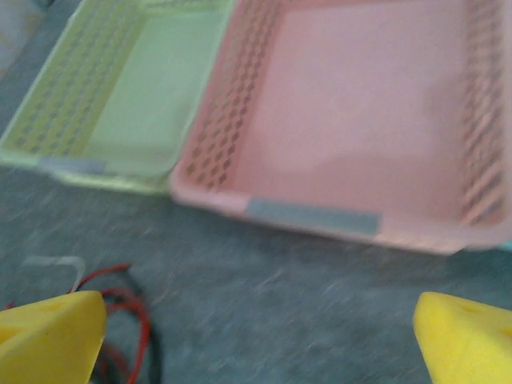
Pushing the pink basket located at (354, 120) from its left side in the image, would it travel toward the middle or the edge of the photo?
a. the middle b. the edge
b.
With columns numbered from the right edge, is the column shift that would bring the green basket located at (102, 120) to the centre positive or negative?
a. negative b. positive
a.
